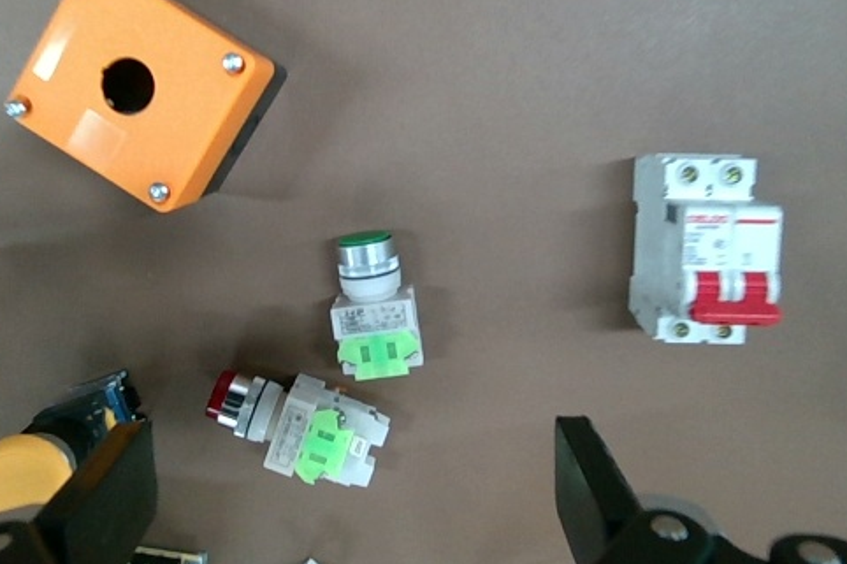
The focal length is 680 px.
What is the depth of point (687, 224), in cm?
25.5
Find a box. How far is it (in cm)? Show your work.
Location: (137, 81)
Opposite edges: (45, 32), (240, 151)
Size in pixels = √((240 − 45)² + (151 − 32)²) = 228 px
Real size ≈ 9.9 cm
Distance = focal length × real size / size in pixels = 680 × 9.9 / 228 = 29.5 cm
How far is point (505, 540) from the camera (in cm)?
33.9
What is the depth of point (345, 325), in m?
0.302
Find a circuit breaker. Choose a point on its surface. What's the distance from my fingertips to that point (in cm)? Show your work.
Where the fingertips would meet: pixel (354, 431), depth ≈ 16.4 cm
Circuit breaker: pixel (703, 250), depth ≈ 25.5 cm
Forward = object depth − fingertip depth = 25.5 − 16.4 = 9.1 cm
Right of the fingertips ≈ 12.5 cm
Down from the fingertips ≈ -3.5 cm
Straight-line distance = √(forward² + right² + down²) = √(9.1² + 12.5² + (-3.5)²) = 15.9 cm
